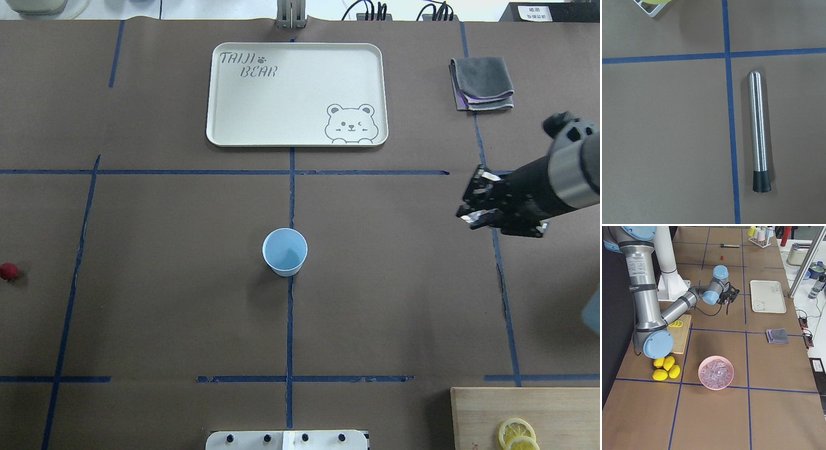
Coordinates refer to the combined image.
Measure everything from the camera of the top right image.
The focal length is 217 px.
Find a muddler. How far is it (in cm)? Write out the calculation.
Location: (759, 135)
Endpoints: (756, 70), (762, 192)
Size in the image = sqrt((762 - 756)^2 + (192 - 70)^2) = 122 px
Physical size ≈ 20.8 cm
Depth = focal length * physical size / size in the image = 217 * 20.8 / 122 = 37.0 cm
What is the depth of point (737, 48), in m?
0.388
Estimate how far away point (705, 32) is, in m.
0.385
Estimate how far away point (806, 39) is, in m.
0.394
